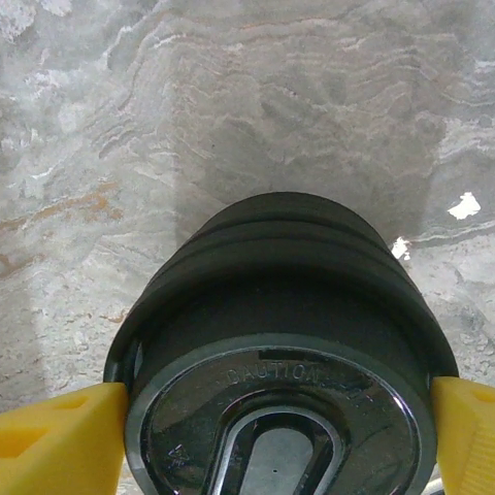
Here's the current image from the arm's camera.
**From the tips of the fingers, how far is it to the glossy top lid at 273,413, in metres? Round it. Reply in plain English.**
Distance from the claw tips to the glossy top lid at 273,413 is estimated at 0.01 m.

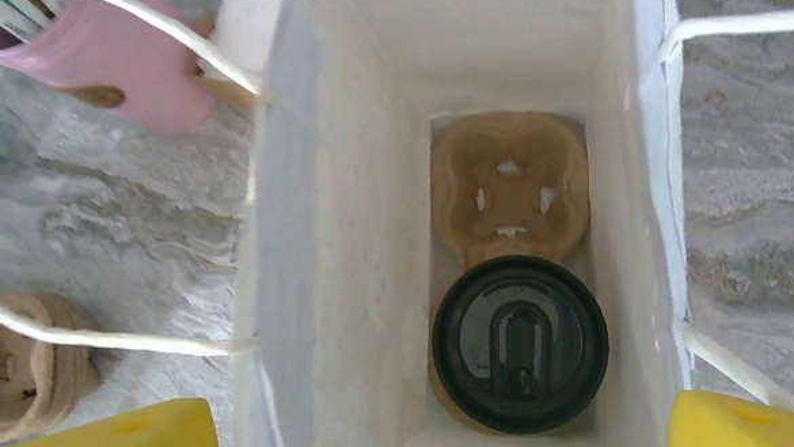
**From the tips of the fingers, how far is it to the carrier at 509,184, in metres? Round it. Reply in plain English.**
Distance from the claw tips to the carrier at 509,184 is estimated at 0.33 m.

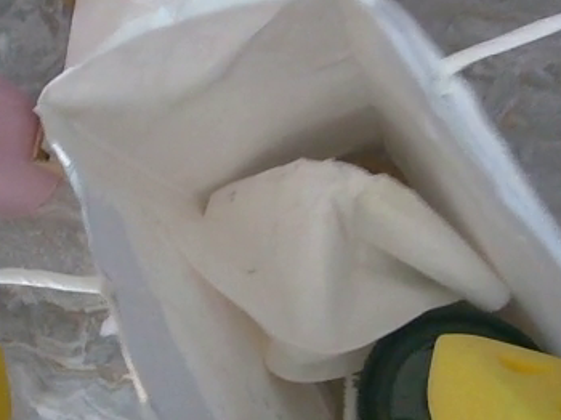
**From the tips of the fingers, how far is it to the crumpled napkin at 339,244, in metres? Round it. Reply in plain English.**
Distance from the claw tips to the crumpled napkin at 339,244 is estimated at 0.20 m.

